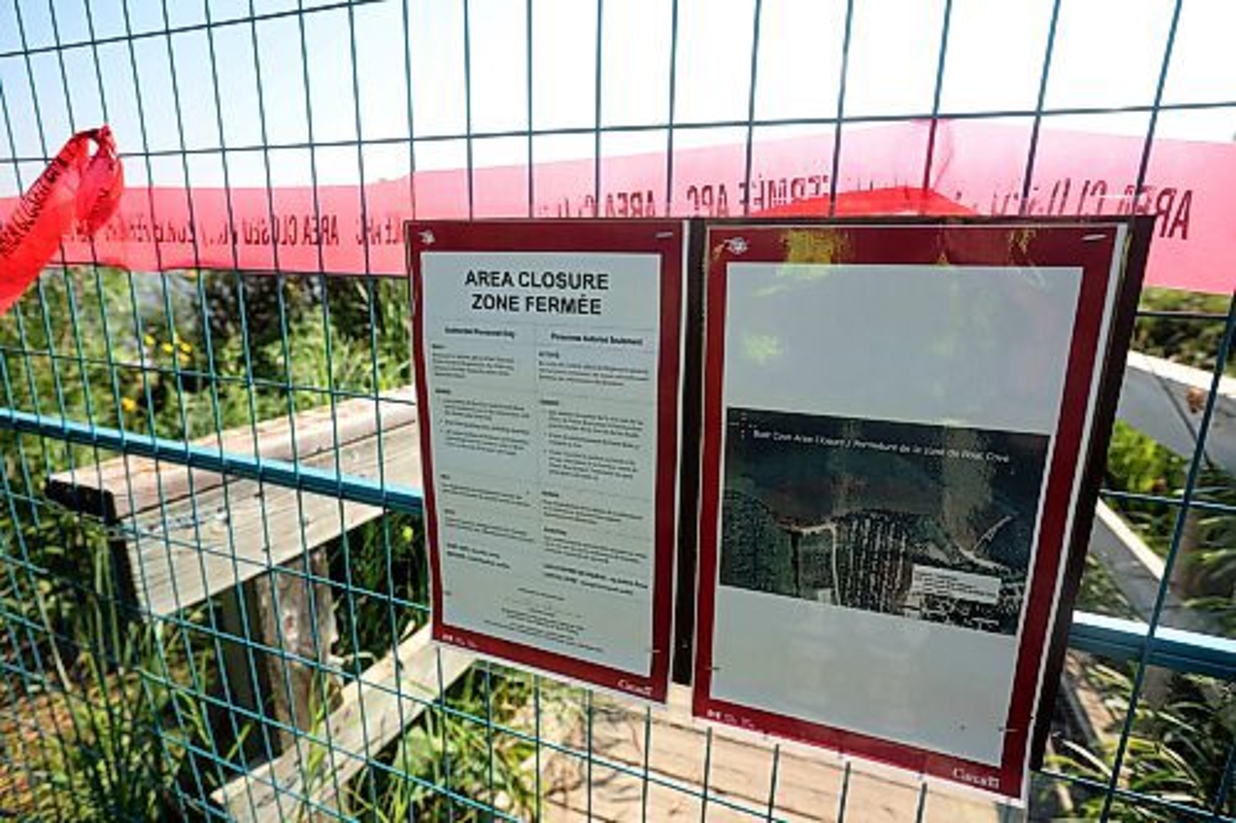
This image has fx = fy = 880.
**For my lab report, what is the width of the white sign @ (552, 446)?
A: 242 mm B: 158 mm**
A: 242 mm

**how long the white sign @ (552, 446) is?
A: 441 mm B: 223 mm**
A: 441 mm

